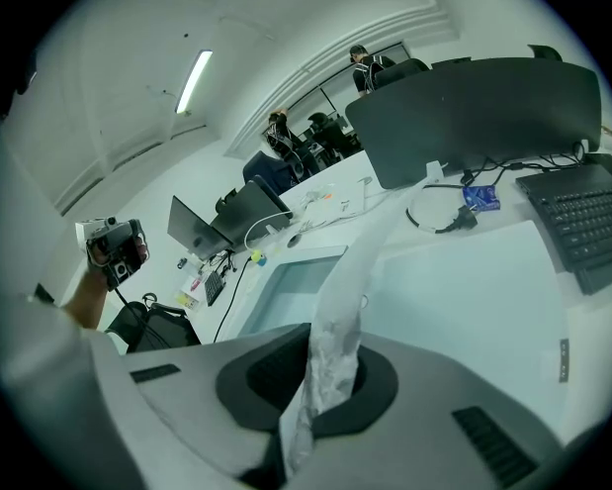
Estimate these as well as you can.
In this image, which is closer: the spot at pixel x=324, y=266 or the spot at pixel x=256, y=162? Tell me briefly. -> The nearer one is the spot at pixel x=324, y=266.
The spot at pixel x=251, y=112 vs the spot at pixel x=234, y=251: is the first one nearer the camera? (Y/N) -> N
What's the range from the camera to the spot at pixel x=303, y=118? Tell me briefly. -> Estimated at 278.6 cm.
